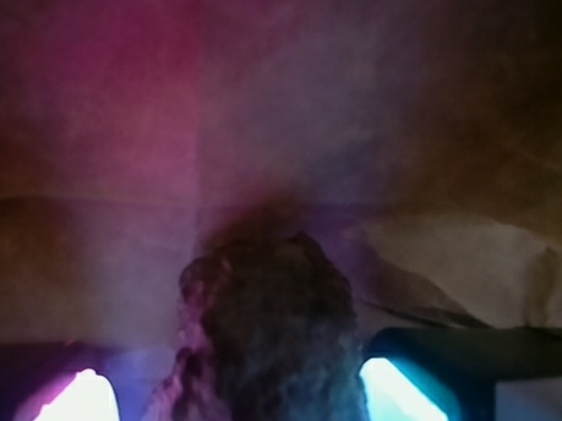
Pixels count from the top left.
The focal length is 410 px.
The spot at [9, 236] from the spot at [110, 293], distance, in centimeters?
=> Roughly 2 centimeters.
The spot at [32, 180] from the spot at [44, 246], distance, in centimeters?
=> Roughly 1 centimeter.
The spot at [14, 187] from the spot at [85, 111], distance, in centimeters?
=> Roughly 2 centimeters.
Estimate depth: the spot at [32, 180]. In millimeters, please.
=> Roughly 60 millimeters.
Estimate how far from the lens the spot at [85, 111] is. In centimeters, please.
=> Roughly 6 centimeters.
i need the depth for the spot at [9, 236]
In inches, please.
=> Roughly 2 inches.
